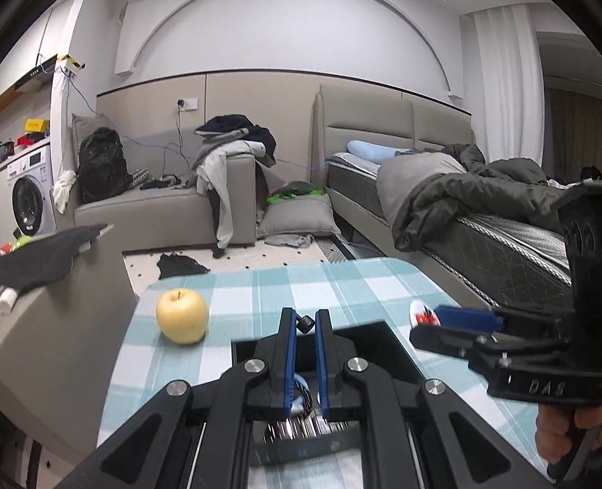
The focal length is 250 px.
Question: Does the yellow apple near x=182, y=315 lie farther from the camera than the sofa near x=161, y=206? Return a boolean.
Answer: False

Question: What distance separates the black open box near x=368, y=337 from the camera (metres)? Tell me briefly.
Answer: About 0.27 metres from the camera.

Question: Report the depth value at point x=139, y=144. In metres, please. Tell me briefly.
Answer: Roughly 1.40 metres.

Question: How far back from the lens is point x=131, y=254 (metres)? Answer in a sentence.
Answer: Its depth is about 1.26 metres.

Question: Need depth of point x=276, y=194 from the camera. In metres, please. Answer in a sentence.
Answer: The depth is 1.70 metres.

Question: Verify: point x=397, y=265 has smaller depth from the camera than point x=191, y=207. Return a boolean.
Answer: True

